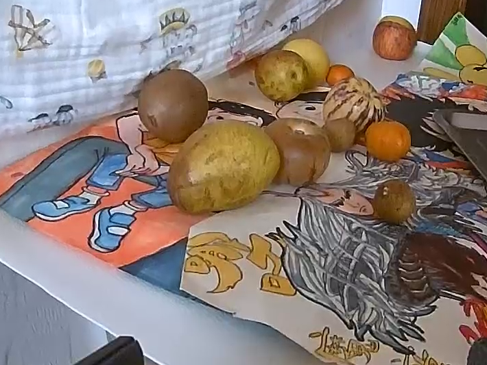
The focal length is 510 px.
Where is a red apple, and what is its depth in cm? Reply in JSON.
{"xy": [394, 38], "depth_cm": 71.9}
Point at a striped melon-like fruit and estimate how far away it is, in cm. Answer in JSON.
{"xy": [352, 101], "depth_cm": 40.8}
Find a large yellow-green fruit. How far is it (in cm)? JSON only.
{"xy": [222, 167], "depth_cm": 28.2}
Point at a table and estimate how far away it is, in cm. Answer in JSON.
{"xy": [232, 359], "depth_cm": 20.7}
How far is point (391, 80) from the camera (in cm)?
64.2
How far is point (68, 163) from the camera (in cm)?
32.8
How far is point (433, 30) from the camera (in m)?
0.81
